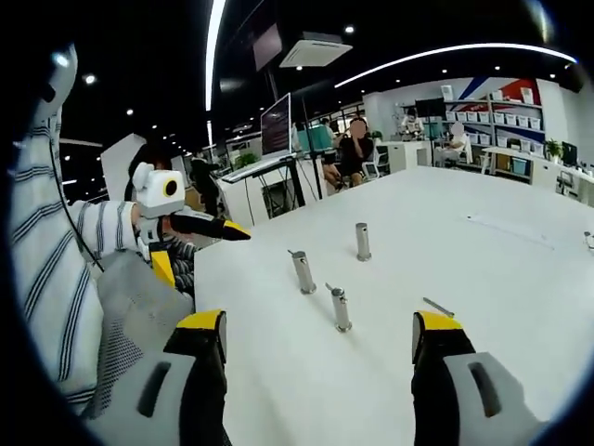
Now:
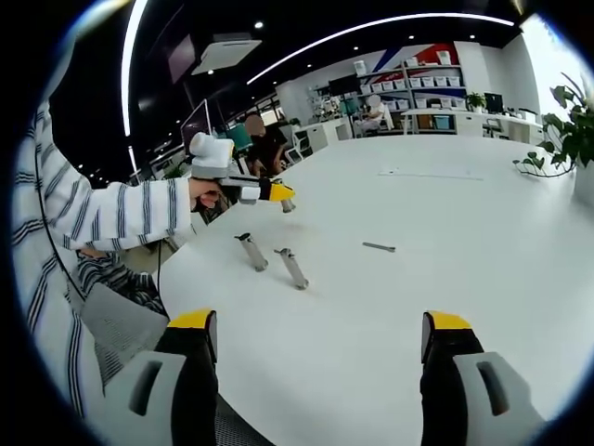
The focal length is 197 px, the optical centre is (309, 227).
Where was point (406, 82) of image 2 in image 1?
[490, 116]
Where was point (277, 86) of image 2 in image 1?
[364, 95]
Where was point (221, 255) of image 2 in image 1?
[271, 260]
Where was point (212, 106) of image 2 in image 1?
[296, 101]
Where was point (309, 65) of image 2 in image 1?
[397, 80]
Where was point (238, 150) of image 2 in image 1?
[317, 152]
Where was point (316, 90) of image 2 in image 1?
[403, 107]
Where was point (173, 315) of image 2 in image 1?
[201, 305]
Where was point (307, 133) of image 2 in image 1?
[388, 149]
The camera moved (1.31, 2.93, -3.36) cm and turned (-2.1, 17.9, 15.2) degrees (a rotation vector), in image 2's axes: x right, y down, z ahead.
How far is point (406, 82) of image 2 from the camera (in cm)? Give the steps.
Same point in image 1: (490, 116)
Lens distortion: too large to triangulate
Depth ~ 331.0 cm
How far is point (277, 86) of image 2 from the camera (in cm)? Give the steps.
Same point in image 1: (364, 95)
Lens distortion: too large to triangulate
Depth ~ 490.1 cm
